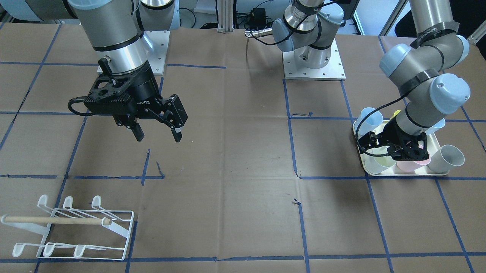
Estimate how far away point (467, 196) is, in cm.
86.5
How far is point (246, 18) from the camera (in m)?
2.280
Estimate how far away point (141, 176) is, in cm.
84.0
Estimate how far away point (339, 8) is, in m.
0.945
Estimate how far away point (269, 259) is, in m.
0.741
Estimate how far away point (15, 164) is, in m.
0.841
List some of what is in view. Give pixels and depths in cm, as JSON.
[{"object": "aluminium frame post", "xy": [225, 7], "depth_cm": 109.1}, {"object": "grey cup", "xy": [447, 157], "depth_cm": 88.3}, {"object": "white wire cup rack", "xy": [110, 241], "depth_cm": 74.1}]
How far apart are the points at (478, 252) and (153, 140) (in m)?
1.060
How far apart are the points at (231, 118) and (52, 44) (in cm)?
83.7
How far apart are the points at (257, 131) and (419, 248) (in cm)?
60.3
